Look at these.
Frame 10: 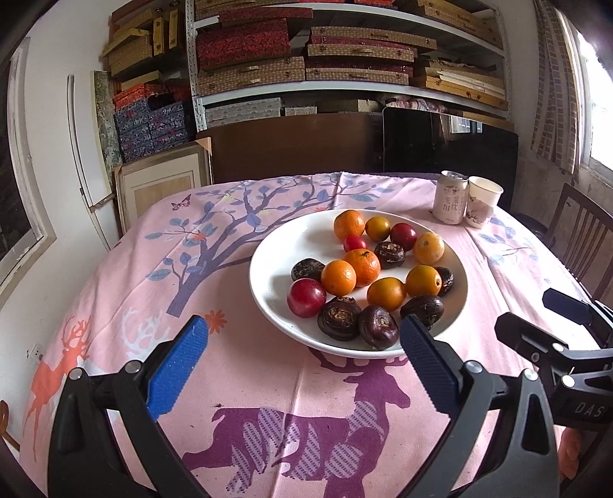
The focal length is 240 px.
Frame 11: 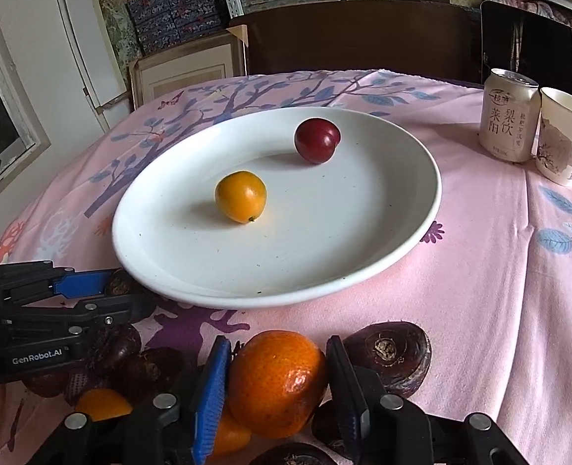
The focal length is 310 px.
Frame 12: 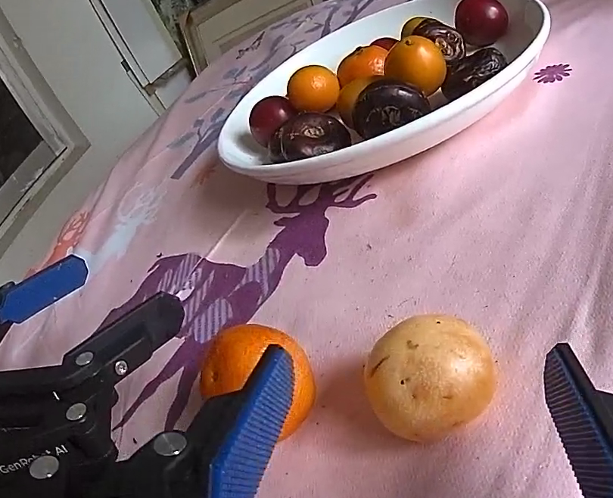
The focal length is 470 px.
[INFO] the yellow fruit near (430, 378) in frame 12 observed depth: 12.8 cm.
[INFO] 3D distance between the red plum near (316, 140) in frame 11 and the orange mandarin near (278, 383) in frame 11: 20.5 cm.
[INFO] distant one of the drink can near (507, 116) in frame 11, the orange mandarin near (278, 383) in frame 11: The drink can.
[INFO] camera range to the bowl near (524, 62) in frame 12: 21.3 cm.
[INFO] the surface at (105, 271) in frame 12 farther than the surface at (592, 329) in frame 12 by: 26.3 cm.
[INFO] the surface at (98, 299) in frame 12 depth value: 36.6 cm.
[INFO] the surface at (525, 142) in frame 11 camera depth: 22.9 cm.
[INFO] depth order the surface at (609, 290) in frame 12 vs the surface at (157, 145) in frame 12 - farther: The surface at (157, 145) in frame 12.
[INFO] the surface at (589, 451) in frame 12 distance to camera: 7.2 cm.
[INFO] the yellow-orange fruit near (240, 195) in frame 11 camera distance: 20.9 cm.
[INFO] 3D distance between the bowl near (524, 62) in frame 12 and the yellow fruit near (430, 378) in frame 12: 18.0 cm.
